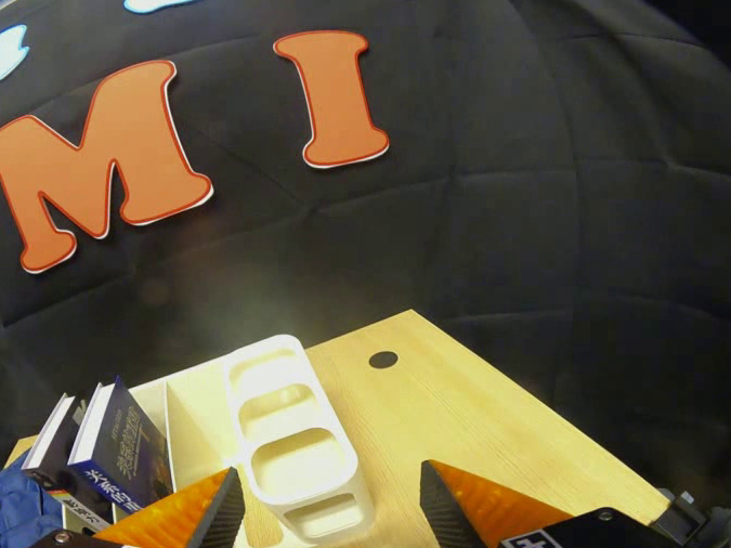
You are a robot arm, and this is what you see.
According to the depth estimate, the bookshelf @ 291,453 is 28 cm from the camera.
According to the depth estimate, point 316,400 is 33 cm from the camera.
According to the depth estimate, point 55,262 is 41 cm from the camera.
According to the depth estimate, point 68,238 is 41 cm from the camera.
